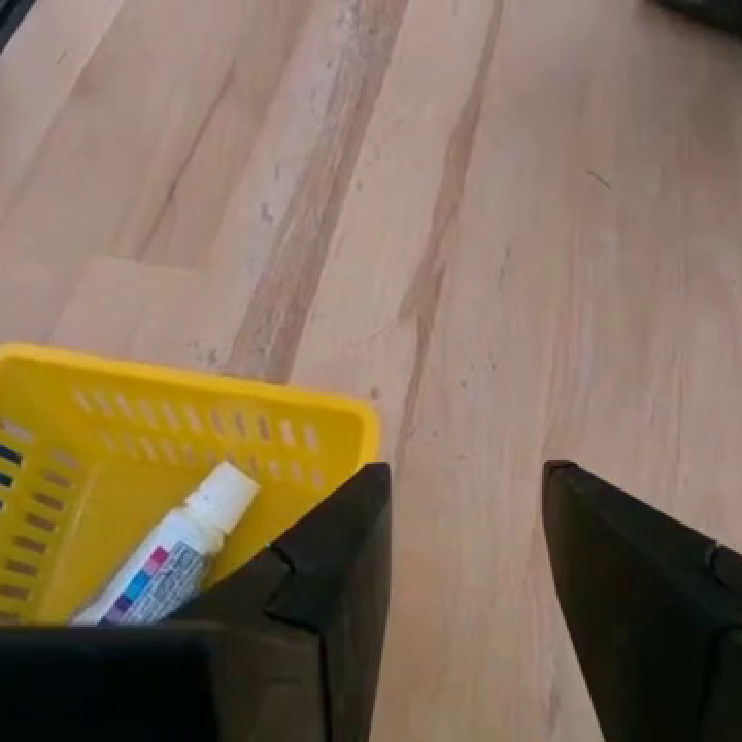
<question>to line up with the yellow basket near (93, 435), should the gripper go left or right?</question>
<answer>Left</answer>
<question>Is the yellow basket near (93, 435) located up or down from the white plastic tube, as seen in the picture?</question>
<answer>Up</answer>
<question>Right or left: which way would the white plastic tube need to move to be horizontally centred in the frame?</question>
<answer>Right</answer>
